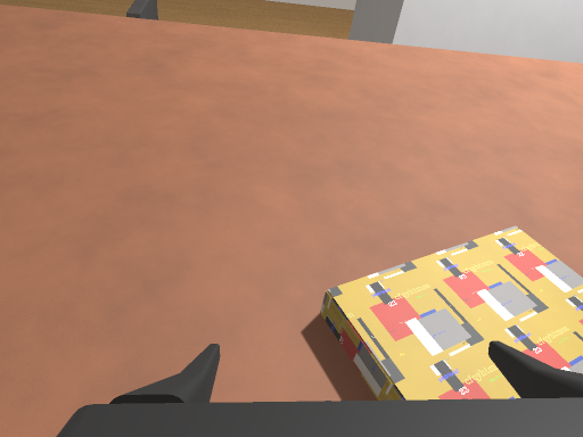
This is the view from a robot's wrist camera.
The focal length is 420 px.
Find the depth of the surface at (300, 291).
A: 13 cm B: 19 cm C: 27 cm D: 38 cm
C
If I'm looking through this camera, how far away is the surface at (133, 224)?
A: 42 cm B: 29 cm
B
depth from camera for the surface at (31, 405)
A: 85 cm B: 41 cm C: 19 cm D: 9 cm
C
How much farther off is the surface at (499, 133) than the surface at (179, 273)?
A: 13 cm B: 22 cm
B
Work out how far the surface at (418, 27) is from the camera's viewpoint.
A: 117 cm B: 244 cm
A
